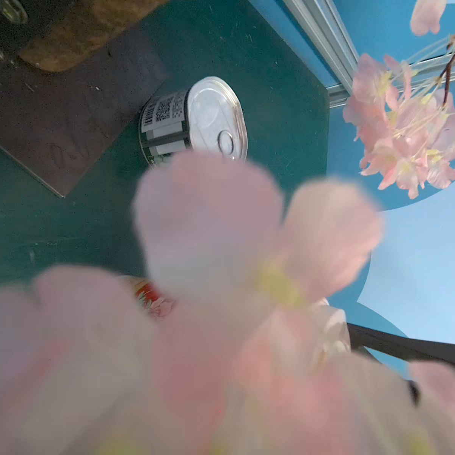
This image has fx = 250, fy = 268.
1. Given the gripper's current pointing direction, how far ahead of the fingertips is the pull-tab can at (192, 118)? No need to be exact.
Approx. 5 in.
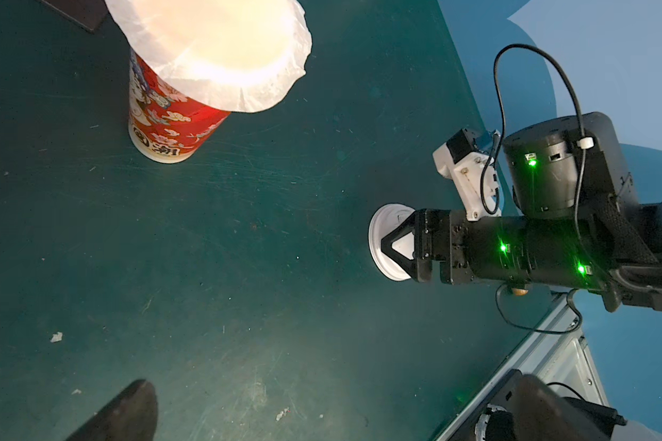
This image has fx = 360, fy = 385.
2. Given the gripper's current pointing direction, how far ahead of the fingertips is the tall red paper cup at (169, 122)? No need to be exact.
Approx. 6 in.
